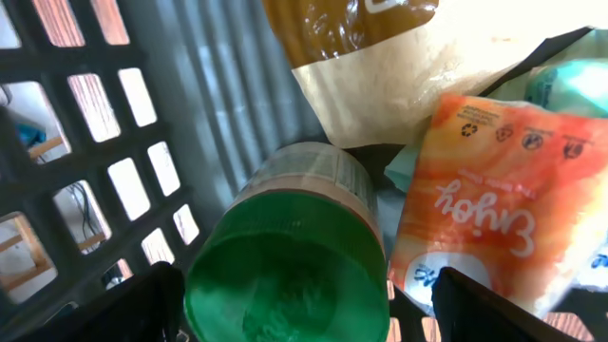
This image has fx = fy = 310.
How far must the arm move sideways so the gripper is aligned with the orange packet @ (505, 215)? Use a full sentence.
With respect to the gripper tips, the lateral displacement of the orange packet @ (505, 215) is 0.058 m right.
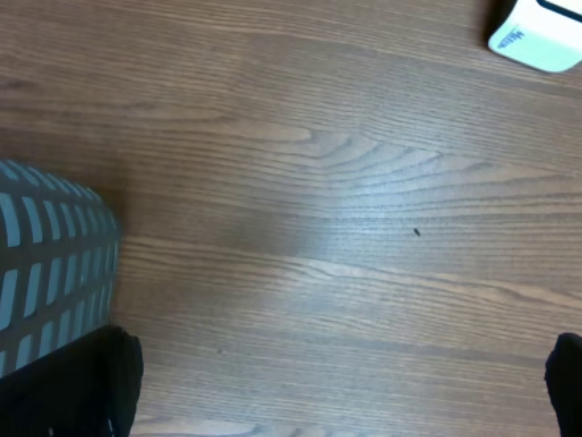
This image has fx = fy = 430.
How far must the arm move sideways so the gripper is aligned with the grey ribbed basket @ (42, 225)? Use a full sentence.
With respect to the gripper tips, the lateral displacement of the grey ribbed basket @ (42, 225) is 0.153 m left.
